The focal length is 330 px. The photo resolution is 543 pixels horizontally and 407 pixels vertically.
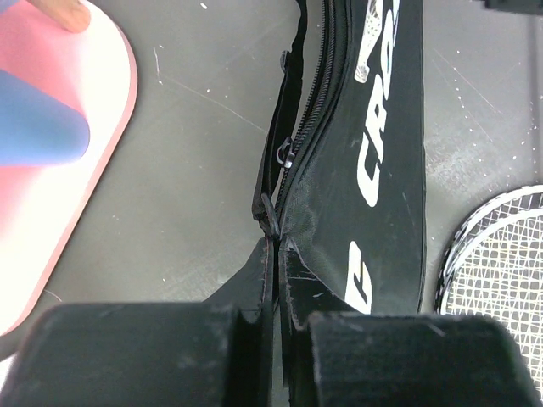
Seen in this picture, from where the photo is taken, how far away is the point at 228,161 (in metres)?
0.346

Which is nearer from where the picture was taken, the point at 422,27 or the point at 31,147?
the point at 31,147

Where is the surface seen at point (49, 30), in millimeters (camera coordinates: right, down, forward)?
(-233, -179, 337)

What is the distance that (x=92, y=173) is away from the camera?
0.336 meters

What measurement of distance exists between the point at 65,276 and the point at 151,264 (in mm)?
104

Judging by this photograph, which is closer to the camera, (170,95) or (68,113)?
(68,113)

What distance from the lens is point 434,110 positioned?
32.0 cm

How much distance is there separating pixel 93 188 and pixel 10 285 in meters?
0.134

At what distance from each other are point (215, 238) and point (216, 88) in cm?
15.8

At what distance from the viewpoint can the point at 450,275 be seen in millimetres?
307

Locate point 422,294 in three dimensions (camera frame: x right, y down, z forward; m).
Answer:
(0.138, 0.086, 0.311)

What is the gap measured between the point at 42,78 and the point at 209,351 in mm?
413

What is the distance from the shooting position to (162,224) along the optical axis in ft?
1.164

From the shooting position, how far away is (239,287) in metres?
0.090

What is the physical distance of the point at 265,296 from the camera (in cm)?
8.5

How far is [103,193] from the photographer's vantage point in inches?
14.26
